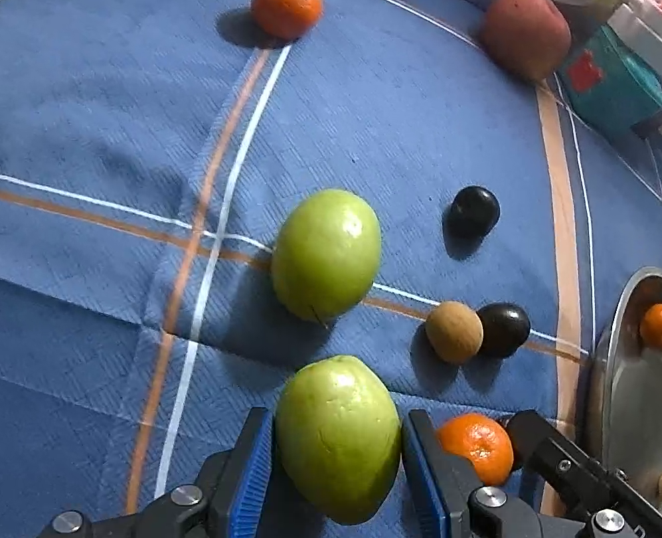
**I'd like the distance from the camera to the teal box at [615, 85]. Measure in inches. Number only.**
10.8

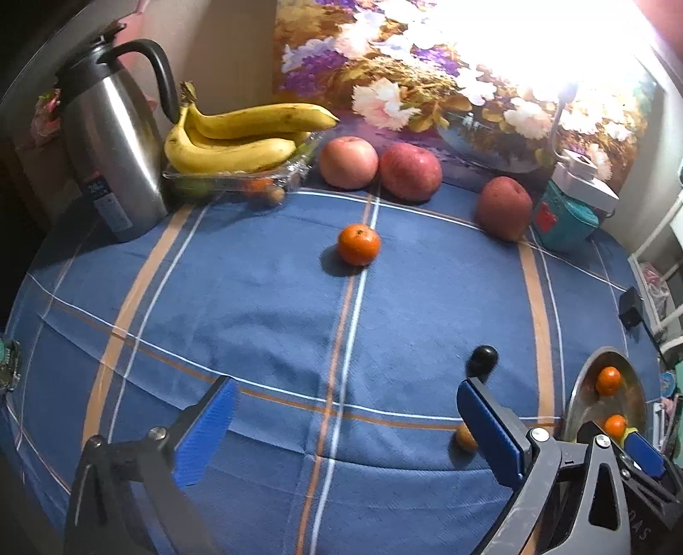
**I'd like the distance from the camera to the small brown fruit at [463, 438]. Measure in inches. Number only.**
6.4

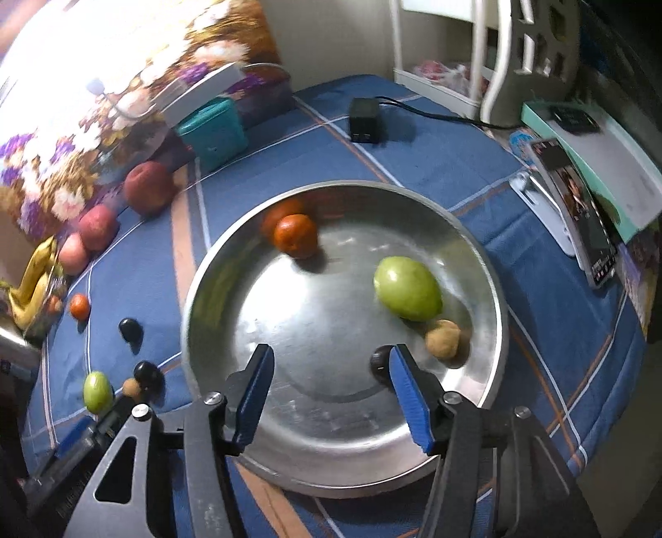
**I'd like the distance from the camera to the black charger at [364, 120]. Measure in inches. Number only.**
9.8

